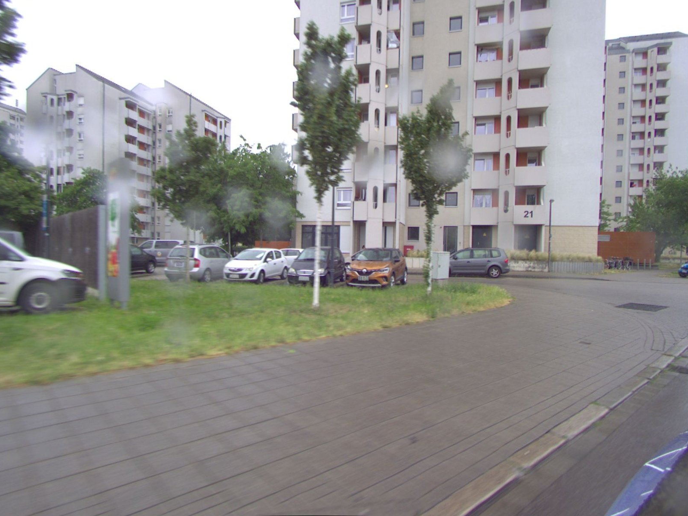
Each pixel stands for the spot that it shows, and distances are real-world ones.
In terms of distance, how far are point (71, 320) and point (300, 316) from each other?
153 inches

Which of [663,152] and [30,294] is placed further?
[663,152]

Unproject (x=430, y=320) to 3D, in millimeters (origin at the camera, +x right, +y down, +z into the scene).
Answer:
(1709, 1196, 8638)

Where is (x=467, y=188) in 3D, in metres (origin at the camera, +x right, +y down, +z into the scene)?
(9.45, -5.18, 33.50)

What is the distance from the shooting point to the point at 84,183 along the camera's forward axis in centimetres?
5767

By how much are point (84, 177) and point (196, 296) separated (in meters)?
56.2

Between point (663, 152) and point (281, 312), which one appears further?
point (663, 152)

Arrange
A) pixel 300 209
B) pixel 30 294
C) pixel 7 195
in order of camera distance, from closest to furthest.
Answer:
pixel 30 294 → pixel 7 195 → pixel 300 209

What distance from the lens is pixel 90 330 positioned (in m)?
6.06

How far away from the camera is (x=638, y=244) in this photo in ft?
162

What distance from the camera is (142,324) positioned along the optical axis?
6519 millimetres

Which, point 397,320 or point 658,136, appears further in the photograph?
point 658,136

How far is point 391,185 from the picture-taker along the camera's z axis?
32.5m

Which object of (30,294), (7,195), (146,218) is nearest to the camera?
(30,294)

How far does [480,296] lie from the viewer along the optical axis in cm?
1155

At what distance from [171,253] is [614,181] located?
81.5 meters

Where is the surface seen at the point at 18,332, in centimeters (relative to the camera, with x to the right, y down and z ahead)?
(-436, 96, 546)

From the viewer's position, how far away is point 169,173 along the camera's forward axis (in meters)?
14.7

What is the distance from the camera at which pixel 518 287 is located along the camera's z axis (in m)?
16.8

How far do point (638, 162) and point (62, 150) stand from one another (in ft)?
314

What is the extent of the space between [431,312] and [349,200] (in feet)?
74.7

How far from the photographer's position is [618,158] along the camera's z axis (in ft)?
253

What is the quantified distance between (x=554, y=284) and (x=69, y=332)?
1867cm
